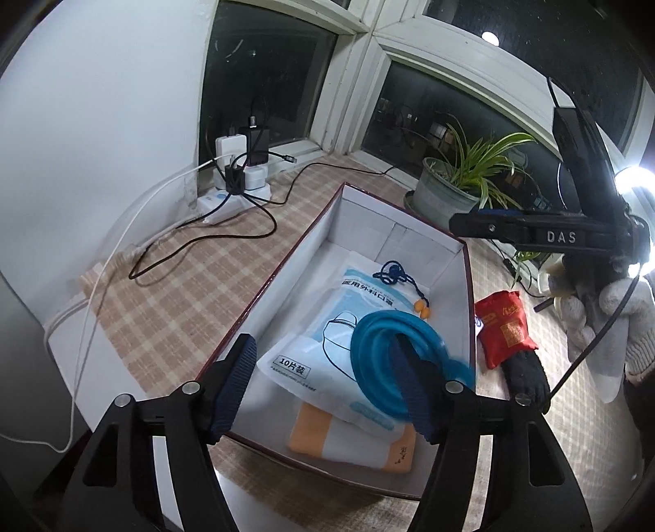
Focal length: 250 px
Which has the larger depth value, point (494, 88) or point (271, 393)? -> I think point (494, 88).
Range to point (263, 65) in m? -> It's 0.327 m away.
is point (404, 94) more distant from the lens than point (318, 279)
Answer yes or no. -> yes
